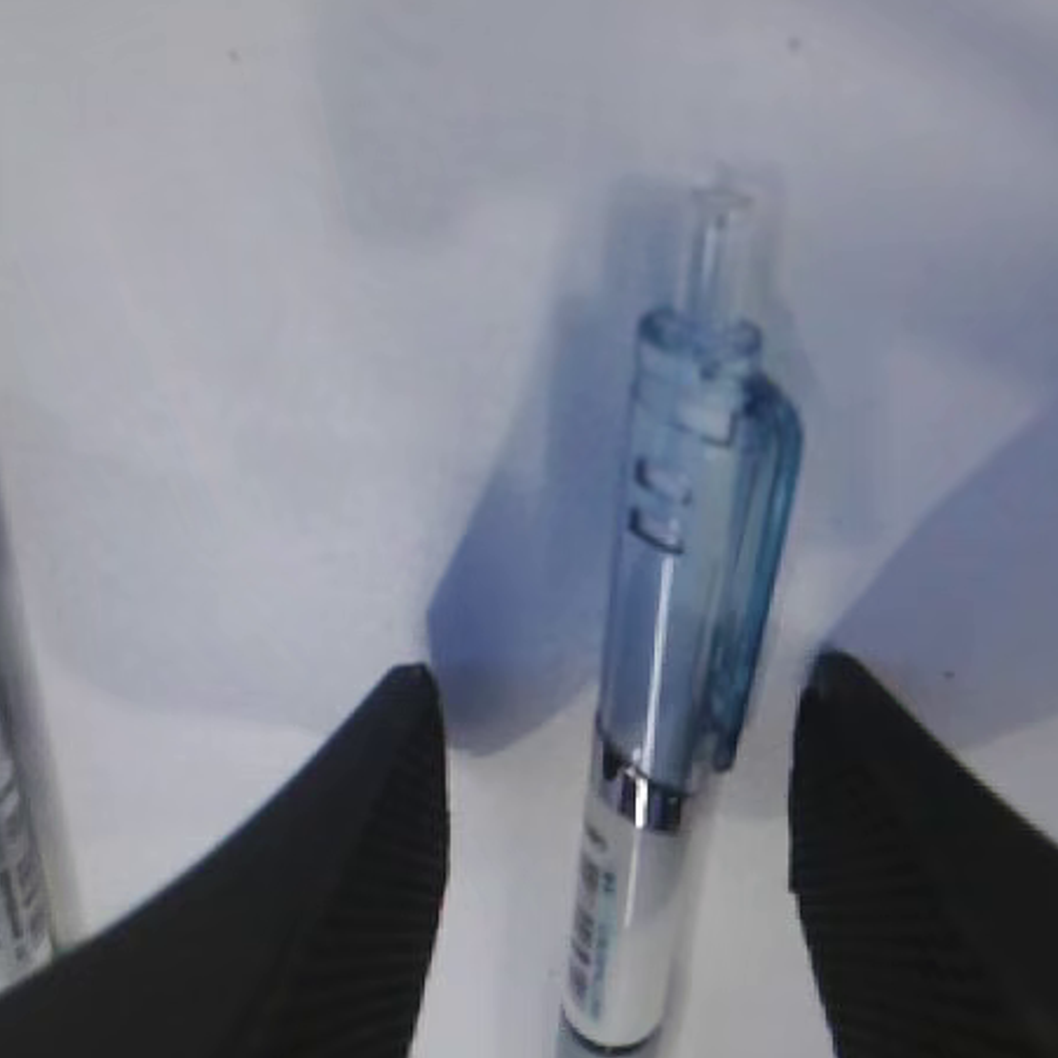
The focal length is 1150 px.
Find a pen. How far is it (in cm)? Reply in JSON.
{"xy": [714, 432], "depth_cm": 9.8}
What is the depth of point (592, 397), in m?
0.107
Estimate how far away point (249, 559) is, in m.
0.120
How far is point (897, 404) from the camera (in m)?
0.103
